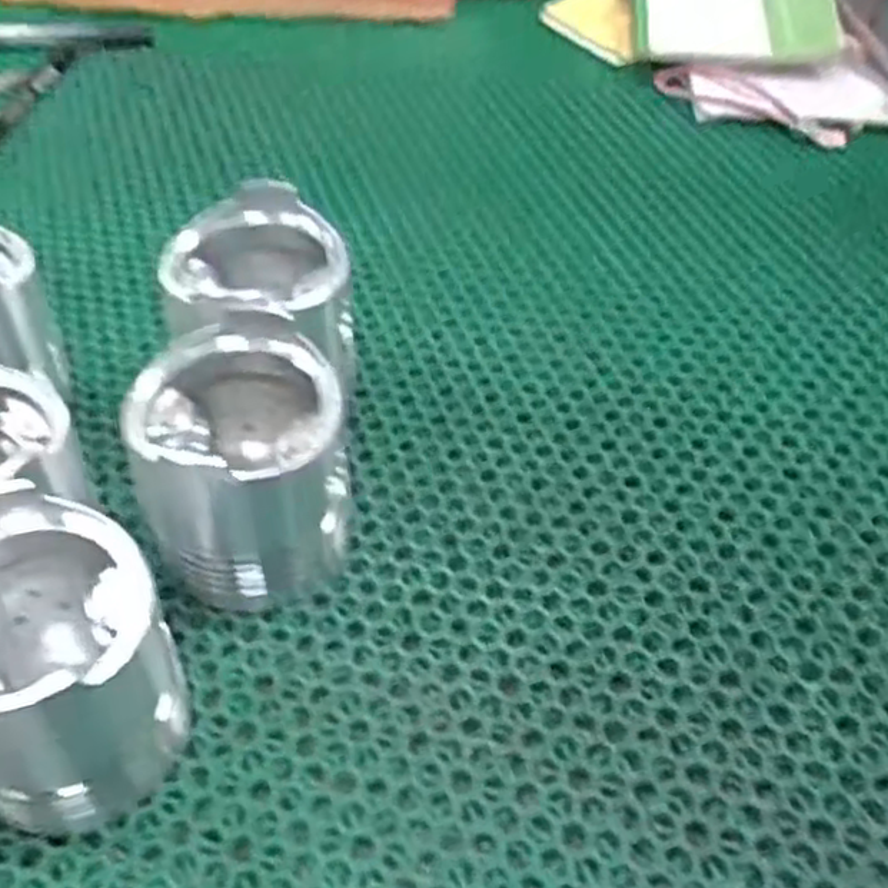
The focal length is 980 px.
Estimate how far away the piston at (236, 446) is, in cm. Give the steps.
Endpoints: (236, 319), (236, 612)
Physical size ≈ 12.4 cm
Size in the image = 612 - 319 = 293 px
Depth = focal length × physical size / size in the image = 980 × 12.4 / 293 = 41.5 cm
